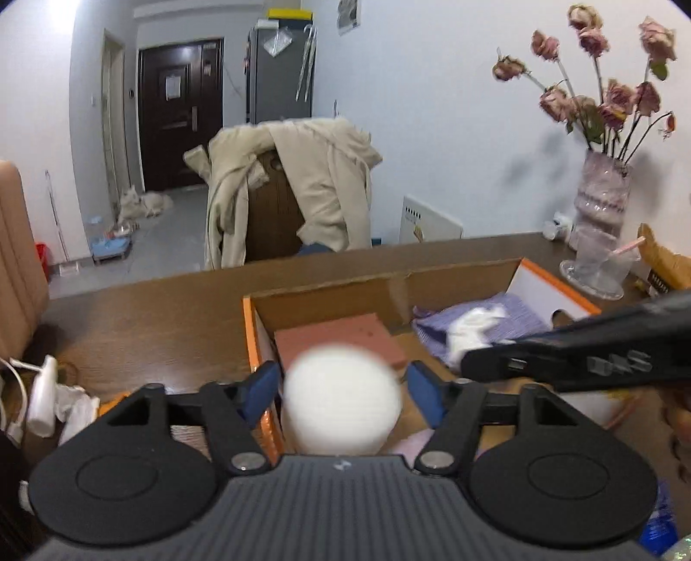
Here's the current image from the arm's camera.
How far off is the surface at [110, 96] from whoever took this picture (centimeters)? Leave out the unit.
235.9
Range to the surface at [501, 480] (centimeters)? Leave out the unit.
4.9
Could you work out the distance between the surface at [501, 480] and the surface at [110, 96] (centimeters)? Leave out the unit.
406.8
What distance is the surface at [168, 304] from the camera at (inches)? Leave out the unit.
14.3
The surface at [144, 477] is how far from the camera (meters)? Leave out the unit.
0.046
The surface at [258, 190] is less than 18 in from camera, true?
No.
